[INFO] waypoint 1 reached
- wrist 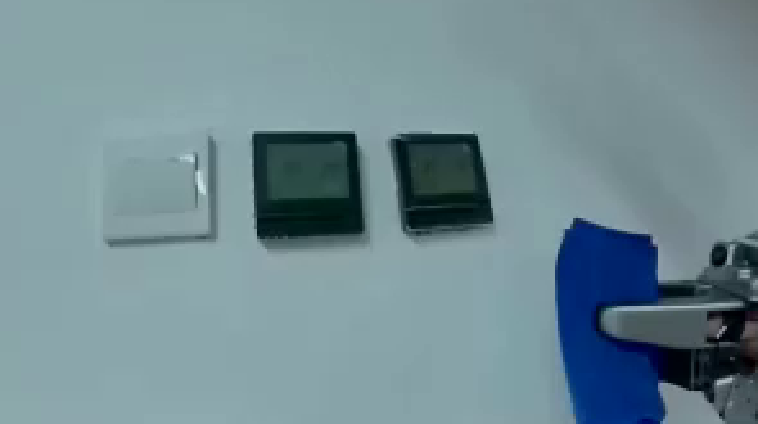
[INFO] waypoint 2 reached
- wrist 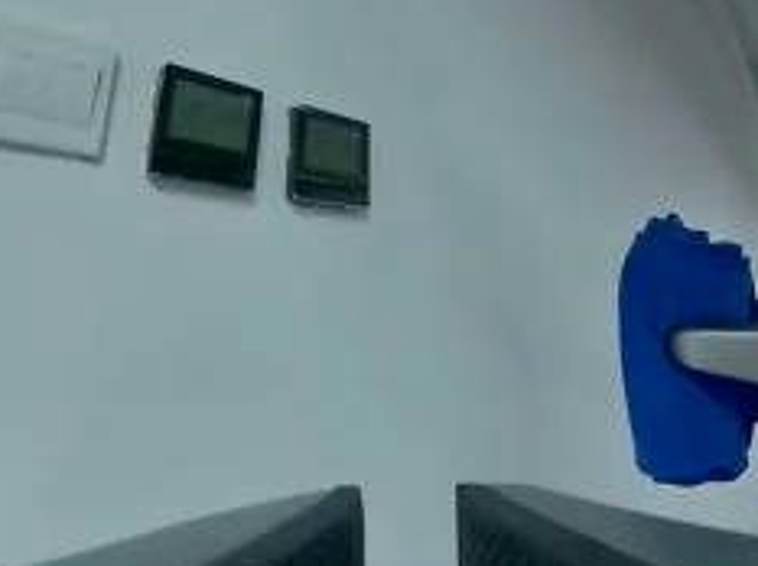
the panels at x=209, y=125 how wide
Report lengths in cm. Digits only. 8.6
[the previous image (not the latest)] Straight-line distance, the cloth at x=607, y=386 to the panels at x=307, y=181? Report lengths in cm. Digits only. 27.7
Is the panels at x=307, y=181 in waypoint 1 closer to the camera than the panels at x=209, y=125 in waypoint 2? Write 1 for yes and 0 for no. 1
